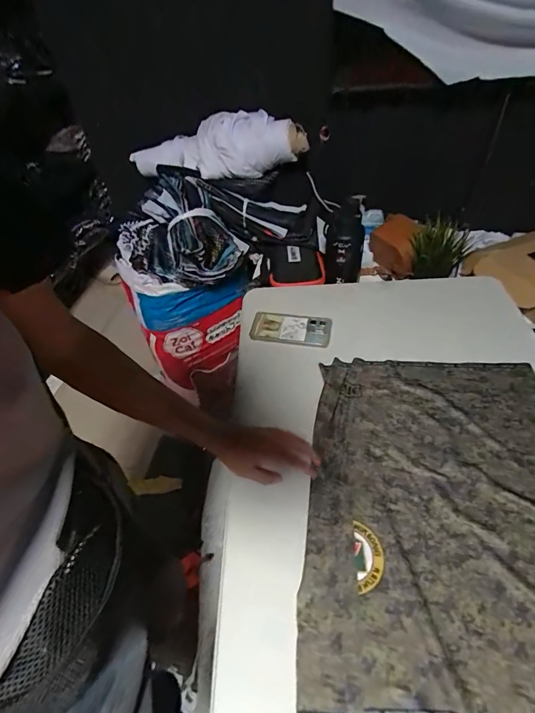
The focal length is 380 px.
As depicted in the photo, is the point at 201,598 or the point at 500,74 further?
the point at 201,598

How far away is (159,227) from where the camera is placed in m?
1.017

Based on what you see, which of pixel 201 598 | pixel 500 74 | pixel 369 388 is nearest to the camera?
pixel 369 388

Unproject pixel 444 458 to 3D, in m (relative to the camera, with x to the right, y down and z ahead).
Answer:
(0.283, 0.162, 0.602)

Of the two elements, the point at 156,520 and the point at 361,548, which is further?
the point at 156,520

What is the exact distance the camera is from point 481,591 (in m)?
0.483

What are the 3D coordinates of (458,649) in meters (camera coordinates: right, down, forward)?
(0.224, 0.345, 0.444)

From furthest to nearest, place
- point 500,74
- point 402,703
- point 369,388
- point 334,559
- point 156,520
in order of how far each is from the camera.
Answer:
point 156,520 → point 500,74 → point 369,388 → point 334,559 → point 402,703

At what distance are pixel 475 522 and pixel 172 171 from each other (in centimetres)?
103.5

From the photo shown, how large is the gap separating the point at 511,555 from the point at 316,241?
79.0cm

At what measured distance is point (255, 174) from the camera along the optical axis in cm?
99.1

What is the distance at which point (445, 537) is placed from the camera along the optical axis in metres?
0.529

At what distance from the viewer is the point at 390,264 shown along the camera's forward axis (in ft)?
3.532

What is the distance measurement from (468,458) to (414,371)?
18.5cm

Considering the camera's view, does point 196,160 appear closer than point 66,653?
No

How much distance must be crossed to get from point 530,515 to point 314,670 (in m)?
0.356

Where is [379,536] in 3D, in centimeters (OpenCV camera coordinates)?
(15.8, 25.5, 53.4)

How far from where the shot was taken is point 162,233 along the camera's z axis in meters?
1.020

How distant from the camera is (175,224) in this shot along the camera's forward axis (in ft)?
3.110

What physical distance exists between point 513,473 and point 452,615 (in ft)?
0.747

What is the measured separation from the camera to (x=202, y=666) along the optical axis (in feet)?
3.079

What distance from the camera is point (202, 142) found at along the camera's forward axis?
97.8cm

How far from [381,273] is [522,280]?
0.349 metres
